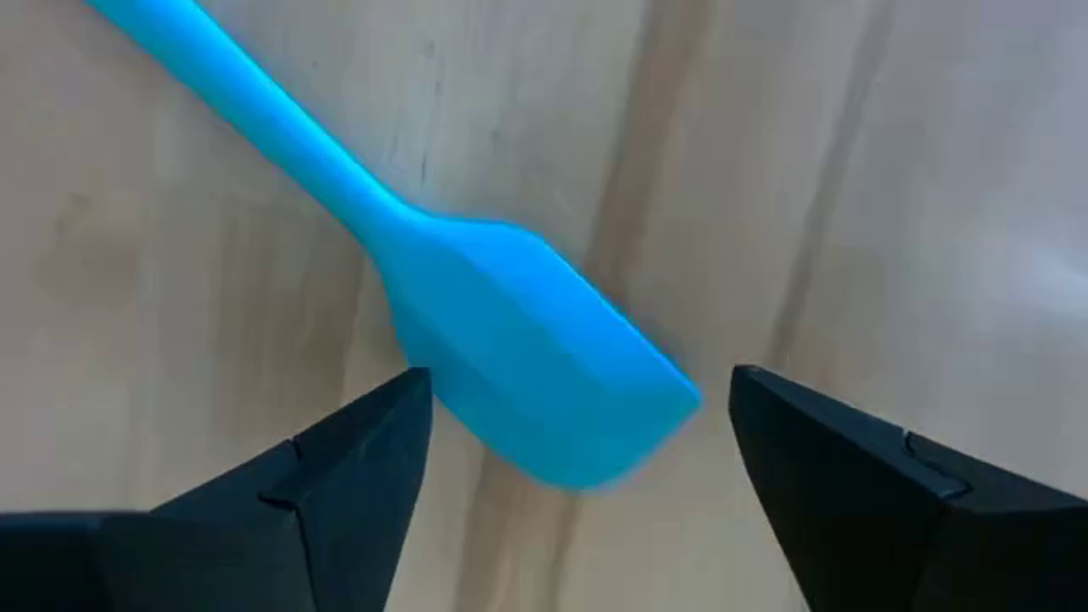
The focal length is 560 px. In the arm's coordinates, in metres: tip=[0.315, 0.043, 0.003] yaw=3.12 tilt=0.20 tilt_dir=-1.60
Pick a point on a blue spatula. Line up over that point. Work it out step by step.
Blue spatula: pixel (495, 323)
Where the gripper would land: (594, 390)
Offset right in the picture ≈ -0.019 m
Offset up in the picture ≈ 0.014 m
Picture right, in the arm's axes = (cos(yaw), sin(yaw)) = (cos(3.12), sin(3.12)) = (-1.000, 0.022)
Picture up, in the arm's axes = (-sin(yaw), cos(yaw)) = (-0.022, -1.000)
Move = offset right * picture right + offset up * picture up = -0.019 * (-1.000, 0.022) + 0.014 * (-0.022, -1.000) = (0.019, -0.014) m
Goal = tip + move = (0.315, 0.043) + (0.019, -0.014) = (0.334, 0.029) m
Length of the move = sqrt(0.019^2 + (-0.014)^2) = 0.024 m
Lined up already (within 0.02 m)? 0.024 >= 0.02, so no
